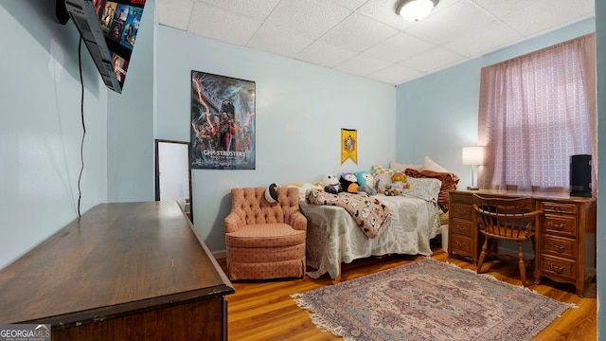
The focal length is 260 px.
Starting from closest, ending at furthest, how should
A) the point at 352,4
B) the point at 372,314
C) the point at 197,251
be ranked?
the point at 197,251 < the point at 372,314 < the point at 352,4

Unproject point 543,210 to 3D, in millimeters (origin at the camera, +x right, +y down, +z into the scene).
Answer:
(2150, 360, 2289)

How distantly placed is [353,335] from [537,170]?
277 centimetres

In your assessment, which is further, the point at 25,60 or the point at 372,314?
the point at 372,314

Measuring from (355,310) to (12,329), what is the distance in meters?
1.88

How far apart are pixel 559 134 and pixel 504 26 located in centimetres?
125

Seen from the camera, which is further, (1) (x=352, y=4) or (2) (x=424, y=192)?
(2) (x=424, y=192)

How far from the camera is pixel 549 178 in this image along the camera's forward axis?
272cm

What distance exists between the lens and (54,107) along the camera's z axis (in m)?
0.90

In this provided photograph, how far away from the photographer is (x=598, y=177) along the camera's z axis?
538 mm

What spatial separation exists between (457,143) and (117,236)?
3.99 metres

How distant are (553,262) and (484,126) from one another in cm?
174

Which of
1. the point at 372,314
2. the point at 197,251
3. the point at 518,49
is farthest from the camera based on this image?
the point at 518,49

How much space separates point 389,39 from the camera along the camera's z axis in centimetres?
294

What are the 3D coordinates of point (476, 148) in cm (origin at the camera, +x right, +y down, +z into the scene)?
(212, -27, 312)

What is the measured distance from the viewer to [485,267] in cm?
272

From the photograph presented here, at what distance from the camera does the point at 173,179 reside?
2.67 m

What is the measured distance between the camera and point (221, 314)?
1.67 feet

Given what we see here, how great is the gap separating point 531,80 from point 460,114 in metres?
0.83

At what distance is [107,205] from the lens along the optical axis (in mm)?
1585

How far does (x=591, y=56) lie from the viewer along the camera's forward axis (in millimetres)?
2434

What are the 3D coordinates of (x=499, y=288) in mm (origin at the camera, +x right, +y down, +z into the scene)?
(1699, 1020, 2211)

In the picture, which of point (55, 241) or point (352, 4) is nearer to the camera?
point (55, 241)
